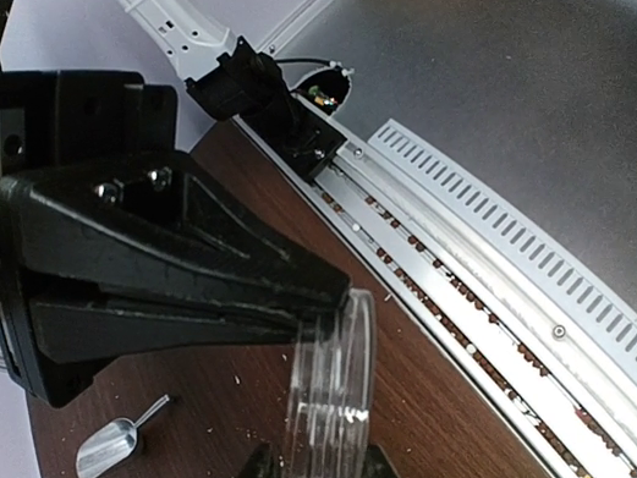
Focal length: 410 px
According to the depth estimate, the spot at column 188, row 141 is 0.66 m from the camera.
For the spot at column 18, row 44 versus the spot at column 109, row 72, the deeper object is the spot at column 18, row 44.
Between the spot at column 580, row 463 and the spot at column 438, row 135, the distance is 0.33 m.
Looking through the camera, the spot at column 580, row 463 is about 0.23 m away.
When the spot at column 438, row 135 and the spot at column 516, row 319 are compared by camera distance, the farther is the spot at column 438, row 135.
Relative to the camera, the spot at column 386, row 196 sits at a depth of 0.41 m.
